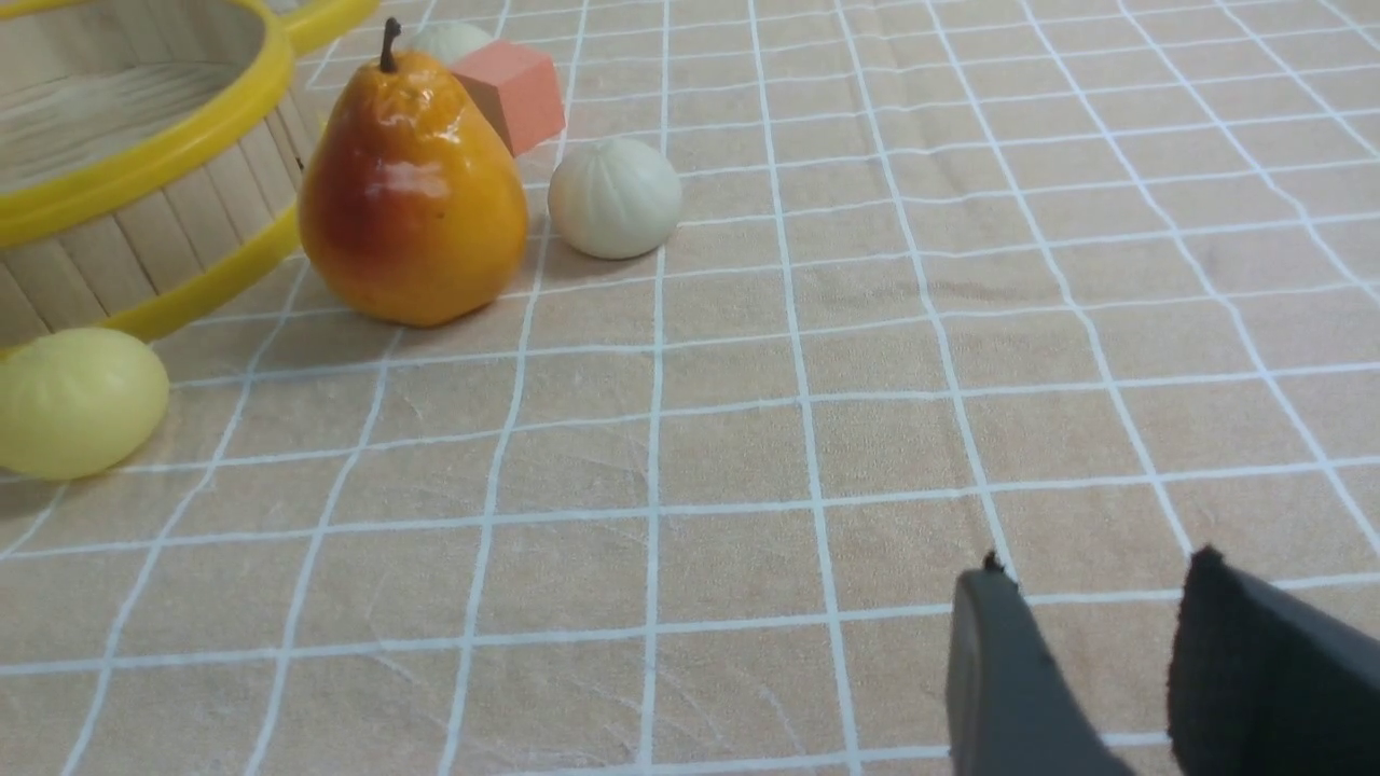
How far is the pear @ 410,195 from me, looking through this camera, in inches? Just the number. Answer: 12.1
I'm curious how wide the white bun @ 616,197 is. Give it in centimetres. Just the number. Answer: 5.1
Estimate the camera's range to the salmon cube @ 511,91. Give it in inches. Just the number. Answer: 16.5
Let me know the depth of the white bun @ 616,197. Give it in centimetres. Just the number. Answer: 35.7
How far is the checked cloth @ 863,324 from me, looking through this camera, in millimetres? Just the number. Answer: 332
